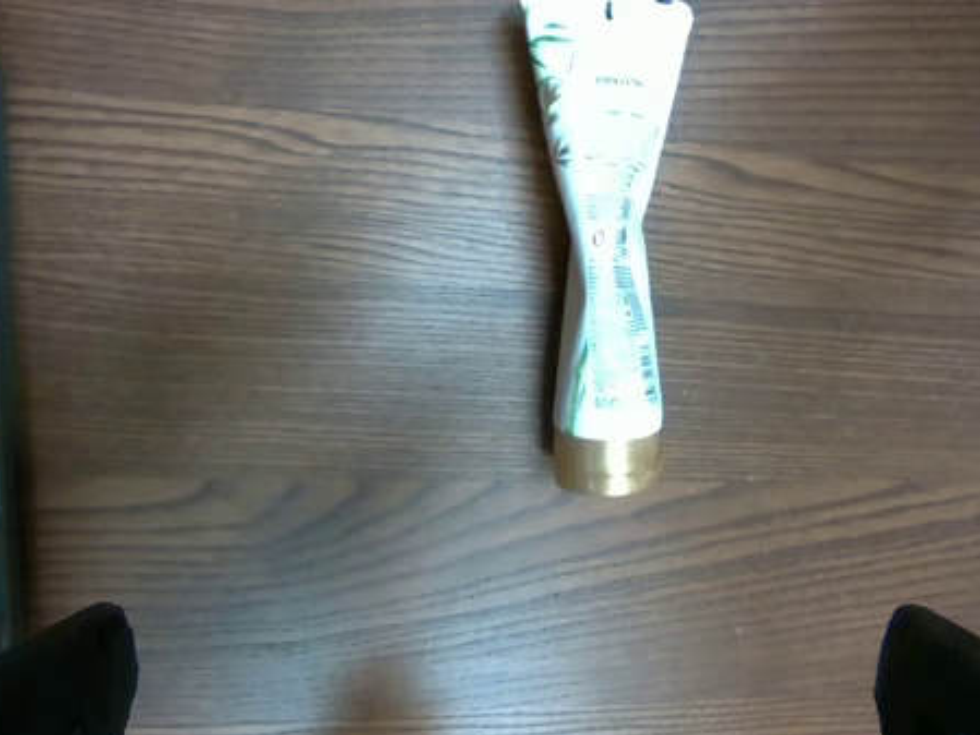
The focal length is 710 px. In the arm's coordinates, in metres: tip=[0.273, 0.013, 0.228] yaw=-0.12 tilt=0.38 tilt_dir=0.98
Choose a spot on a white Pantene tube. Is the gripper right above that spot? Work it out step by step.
White Pantene tube: at (605, 44)
Going straight down, the gripper lands at: (400, 405)
Offset right in the image ≈ 0.080 m
Offset up in the image ≈ 0.151 m
Image right, in the arm's axes = (cos(yaw), sin(yaw)) = (cos(-0.12), sin(-0.12)) = (0.993, -0.120)
Image up, in the arm's axes = (-sin(yaw), cos(yaw)) = (0.120, 0.993)
Move = offset right × image right + offset up × image up = 0.080 × (0.993, -0.120) + 0.151 × (0.120, 0.993) = (0.098, 0.140) m
Target = tip + move = (0.273, 0.013) + (0.098, 0.140) = (0.371, 0.153) m
Length of the move = √(0.098² + 0.140²) = 0.171 m
Lined up (within 0.02 m)? 0.171 ≥ 0.02, so no
